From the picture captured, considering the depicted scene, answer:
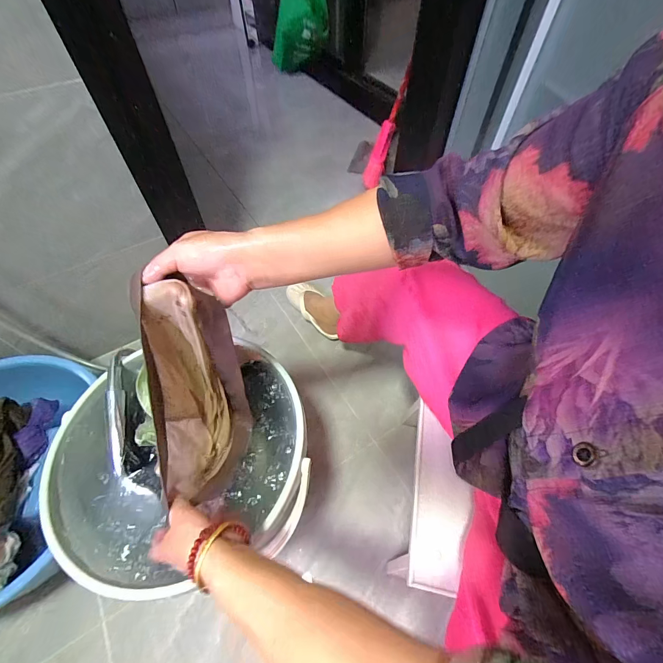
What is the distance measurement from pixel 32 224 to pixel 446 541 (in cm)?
88.0

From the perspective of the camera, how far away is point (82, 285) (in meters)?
0.768

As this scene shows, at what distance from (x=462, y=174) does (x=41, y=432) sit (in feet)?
2.810

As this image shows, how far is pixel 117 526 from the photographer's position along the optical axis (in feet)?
1.395

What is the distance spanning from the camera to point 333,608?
0.817ft

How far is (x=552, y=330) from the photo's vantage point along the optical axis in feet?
0.713

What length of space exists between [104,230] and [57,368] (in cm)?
34.0

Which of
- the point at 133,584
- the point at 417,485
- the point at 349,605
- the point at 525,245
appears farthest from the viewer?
the point at 417,485

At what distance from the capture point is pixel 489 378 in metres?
0.441

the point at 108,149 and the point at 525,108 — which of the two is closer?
the point at 108,149

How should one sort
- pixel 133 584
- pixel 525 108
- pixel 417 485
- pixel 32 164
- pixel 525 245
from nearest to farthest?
pixel 525 245 → pixel 133 584 → pixel 417 485 → pixel 32 164 → pixel 525 108

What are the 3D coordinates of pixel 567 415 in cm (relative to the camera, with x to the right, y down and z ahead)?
(15.3, 5.5, 21.8)

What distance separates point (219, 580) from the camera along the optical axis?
0.935 feet

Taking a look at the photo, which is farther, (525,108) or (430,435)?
(525,108)

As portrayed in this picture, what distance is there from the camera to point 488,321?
1.646 ft

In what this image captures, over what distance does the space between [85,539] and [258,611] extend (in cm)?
29.9

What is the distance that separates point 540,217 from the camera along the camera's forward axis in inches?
10.24

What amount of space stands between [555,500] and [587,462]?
0.031 m

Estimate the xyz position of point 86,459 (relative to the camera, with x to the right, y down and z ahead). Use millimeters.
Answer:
(-339, 177, 464)

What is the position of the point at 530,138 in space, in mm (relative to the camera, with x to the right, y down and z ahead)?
(148, -143, 249)

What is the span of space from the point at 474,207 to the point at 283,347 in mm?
713

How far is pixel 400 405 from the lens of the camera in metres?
0.839
